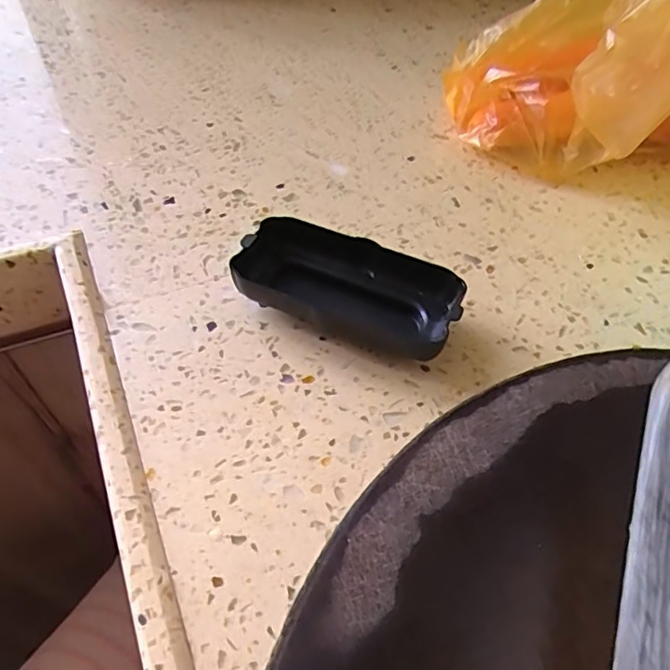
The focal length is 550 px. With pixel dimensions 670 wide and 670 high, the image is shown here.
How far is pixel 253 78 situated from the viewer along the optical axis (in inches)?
16.97

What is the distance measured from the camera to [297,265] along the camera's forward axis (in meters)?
0.29

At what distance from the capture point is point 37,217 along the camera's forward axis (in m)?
0.33

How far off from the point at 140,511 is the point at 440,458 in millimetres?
119

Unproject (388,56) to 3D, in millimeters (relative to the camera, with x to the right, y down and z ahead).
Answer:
(45, -238, 467)

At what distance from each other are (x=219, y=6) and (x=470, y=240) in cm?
37.1

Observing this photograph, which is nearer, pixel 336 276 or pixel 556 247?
pixel 336 276

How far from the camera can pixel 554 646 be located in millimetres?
155

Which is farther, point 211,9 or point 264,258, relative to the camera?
point 211,9

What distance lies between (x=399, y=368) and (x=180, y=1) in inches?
17.98

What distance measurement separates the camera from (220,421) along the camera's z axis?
0.803 ft

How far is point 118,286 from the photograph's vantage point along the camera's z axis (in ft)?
0.97

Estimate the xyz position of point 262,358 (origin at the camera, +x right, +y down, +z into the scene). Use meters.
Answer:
(-0.035, 0.011, 0.268)

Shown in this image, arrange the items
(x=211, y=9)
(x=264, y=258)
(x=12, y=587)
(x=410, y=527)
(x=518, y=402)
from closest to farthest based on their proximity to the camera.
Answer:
(x=410, y=527) → (x=518, y=402) → (x=264, y=258) → (x=211, y=9) → (x=12, y=587)

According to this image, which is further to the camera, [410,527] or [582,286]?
[582,286]

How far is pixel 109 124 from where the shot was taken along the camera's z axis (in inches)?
15.18

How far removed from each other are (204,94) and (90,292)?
0.21 metres

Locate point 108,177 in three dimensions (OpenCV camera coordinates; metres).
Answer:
(-0.146, -0.102, 0.351)

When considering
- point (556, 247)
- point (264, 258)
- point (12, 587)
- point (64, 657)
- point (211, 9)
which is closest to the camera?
point (264, 258)

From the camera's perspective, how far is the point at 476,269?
31.2 cm

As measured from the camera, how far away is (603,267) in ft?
1.04

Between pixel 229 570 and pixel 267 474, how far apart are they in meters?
0.04

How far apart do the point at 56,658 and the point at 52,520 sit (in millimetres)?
148
